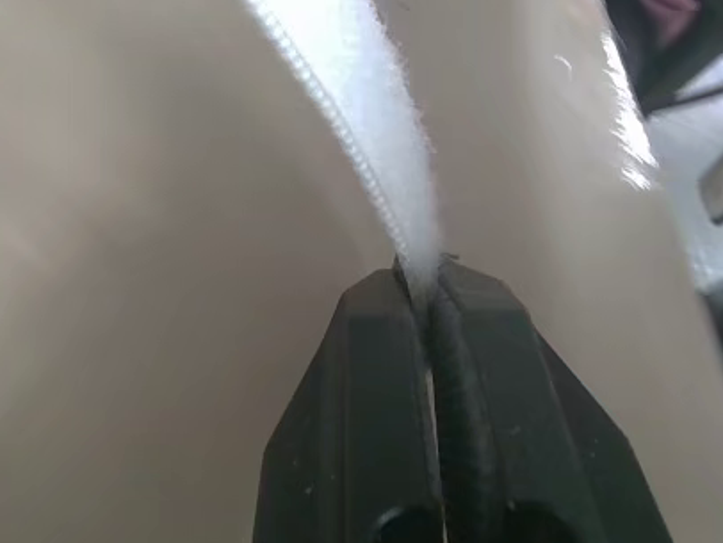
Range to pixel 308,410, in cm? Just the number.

6.9

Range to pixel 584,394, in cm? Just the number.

7.0

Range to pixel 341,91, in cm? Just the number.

7.9

